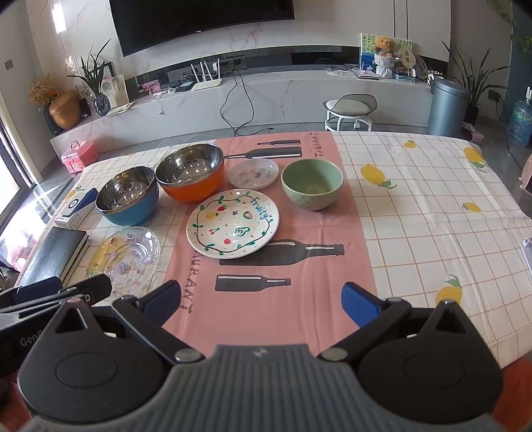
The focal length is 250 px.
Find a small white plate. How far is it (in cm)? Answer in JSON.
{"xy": [235, 222], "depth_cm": 38.0}
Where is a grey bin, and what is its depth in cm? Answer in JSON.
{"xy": [449, 99], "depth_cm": 98.2}
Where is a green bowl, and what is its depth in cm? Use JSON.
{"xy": [311, 182], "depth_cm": 40.6}
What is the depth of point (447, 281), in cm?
26.3
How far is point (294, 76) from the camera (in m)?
1.309
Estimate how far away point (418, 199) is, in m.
0.373
